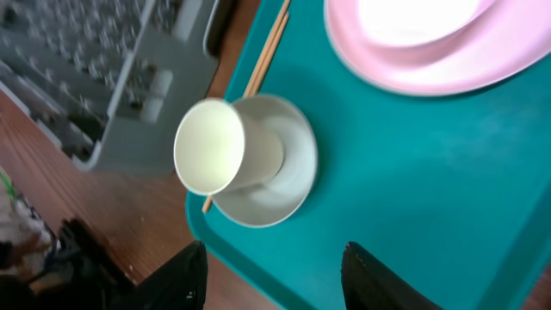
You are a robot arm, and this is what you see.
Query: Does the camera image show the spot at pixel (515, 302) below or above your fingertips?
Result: Below.
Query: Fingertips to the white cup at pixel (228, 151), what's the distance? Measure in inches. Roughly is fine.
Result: ~5 in.
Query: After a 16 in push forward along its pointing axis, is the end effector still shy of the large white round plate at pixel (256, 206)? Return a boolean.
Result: False
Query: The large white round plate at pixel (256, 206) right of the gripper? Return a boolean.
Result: False
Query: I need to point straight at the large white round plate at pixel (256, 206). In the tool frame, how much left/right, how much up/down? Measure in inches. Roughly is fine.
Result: 1 in left; 4 in down.
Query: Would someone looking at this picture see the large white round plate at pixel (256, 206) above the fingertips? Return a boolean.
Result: True.
